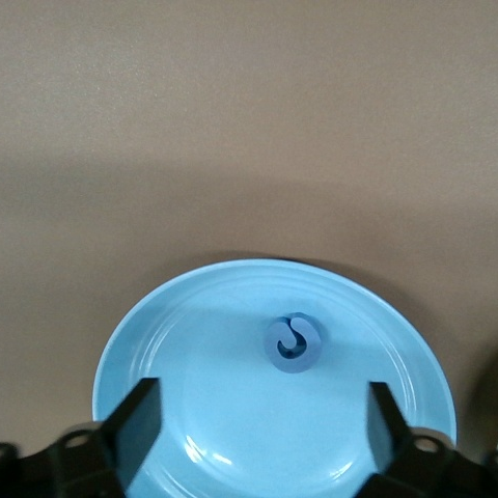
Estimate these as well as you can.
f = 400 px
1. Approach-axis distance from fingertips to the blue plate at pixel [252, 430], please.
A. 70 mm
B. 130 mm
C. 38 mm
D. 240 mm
A
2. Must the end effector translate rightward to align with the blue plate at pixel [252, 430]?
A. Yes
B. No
B
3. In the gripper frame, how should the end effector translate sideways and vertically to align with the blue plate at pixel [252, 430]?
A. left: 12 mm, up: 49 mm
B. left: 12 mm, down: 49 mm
B
